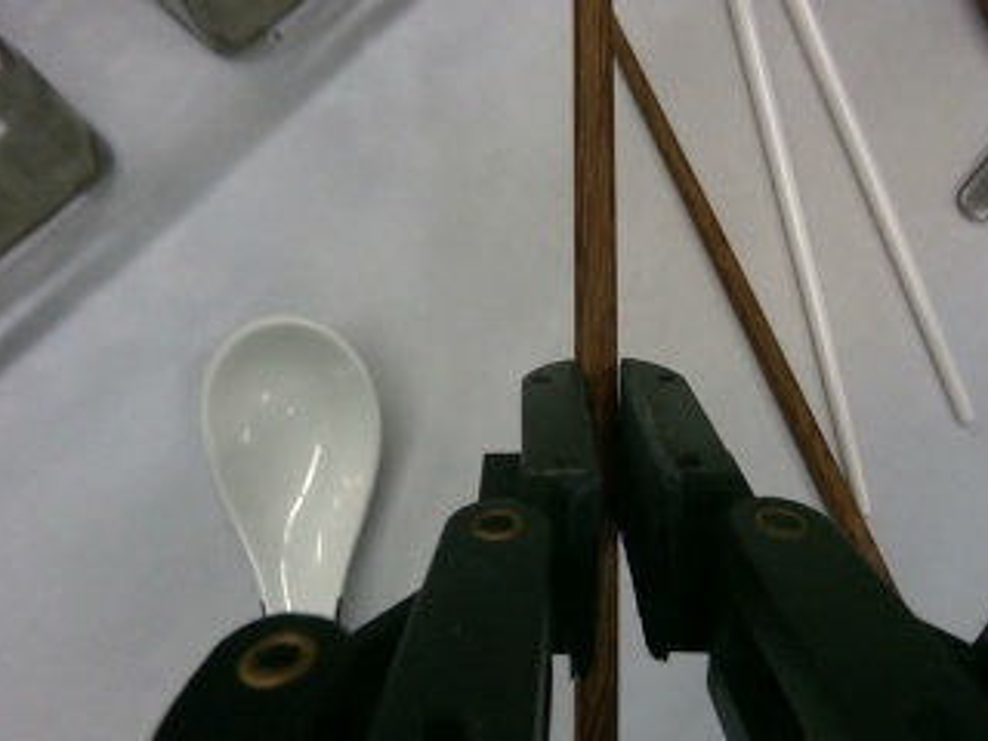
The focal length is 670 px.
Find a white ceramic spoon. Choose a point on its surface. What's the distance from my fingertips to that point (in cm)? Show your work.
Where the fingertips would meet: pixel (604, 409), depth ~ 11.2 cm
White ceramic spoon: pixel (291, 449), depth ~ 17.4 cm
Ahead = object depth - fingertip depth = 17.4 - 11.2 = 6.2 cm
Right of the fingertips ~ -7.6 cm
Down from the fingertips ~ 1.4 cm
Straight-line distance = sqrt(ahead**2 + right**2 + down**2) = sqrt(6.2**2 + (-7.6)**2 + 1.4**2) = 9.9 cm
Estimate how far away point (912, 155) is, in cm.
20.6
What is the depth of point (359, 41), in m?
0.197
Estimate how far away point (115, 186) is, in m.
0.183
